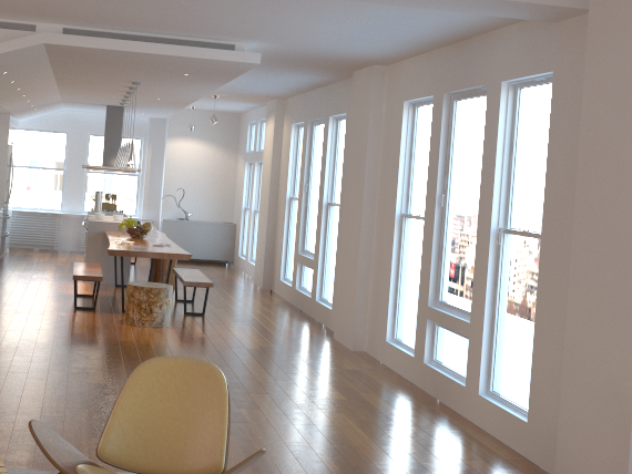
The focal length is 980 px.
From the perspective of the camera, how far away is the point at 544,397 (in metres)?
5.89

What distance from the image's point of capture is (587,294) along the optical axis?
5226 millimetres

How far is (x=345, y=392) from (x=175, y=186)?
1055 cm

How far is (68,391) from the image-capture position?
6.72 metres

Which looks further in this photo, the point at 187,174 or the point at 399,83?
the point at 187,174

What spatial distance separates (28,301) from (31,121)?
24.1 ft

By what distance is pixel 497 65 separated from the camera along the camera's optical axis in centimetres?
678

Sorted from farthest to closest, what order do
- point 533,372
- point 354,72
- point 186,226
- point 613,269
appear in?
point 186,226 → point 354,72 → point 533,372 → point 613,269

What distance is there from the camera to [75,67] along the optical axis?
31.3ft

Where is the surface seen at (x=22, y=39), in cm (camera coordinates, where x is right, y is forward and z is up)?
(-238, 777, 160)

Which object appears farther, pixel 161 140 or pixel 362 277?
pixel 161 140

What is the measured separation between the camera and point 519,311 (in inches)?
254

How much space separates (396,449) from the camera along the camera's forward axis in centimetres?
601

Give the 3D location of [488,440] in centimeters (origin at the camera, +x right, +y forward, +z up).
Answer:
(109, 643, -129)

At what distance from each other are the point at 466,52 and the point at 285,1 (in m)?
1.70

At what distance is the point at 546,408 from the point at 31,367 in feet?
12.5

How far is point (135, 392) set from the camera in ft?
14.0

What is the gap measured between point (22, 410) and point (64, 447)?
7.68 feet

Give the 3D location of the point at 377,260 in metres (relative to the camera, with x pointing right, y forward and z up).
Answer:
(0.56, 9.18, -0.22)

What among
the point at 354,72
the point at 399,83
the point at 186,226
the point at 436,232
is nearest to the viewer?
the point at 436,232

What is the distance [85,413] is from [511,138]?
3333mm

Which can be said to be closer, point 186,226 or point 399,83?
point 399,83

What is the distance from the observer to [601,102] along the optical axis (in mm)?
5165
